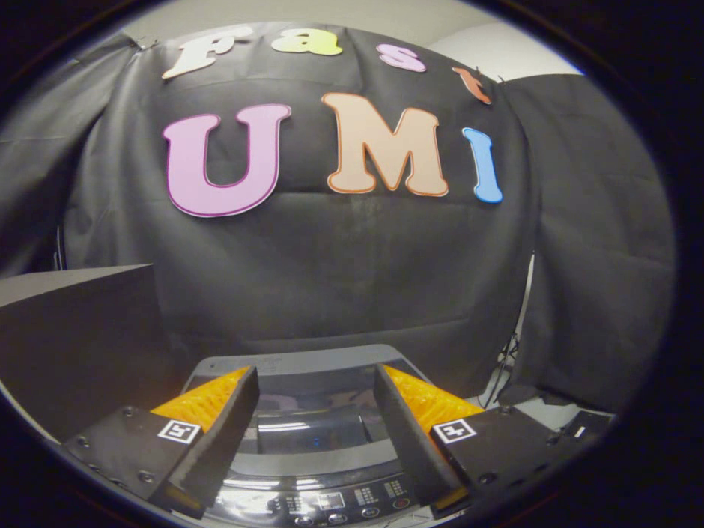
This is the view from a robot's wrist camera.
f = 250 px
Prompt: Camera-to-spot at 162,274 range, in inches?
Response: about 16.5 inches

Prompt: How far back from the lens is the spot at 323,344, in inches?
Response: about 21.4 inches

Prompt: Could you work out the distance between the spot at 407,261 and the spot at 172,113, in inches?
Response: about 27.8 inches

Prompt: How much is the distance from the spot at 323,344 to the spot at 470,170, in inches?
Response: about 26.0 inches

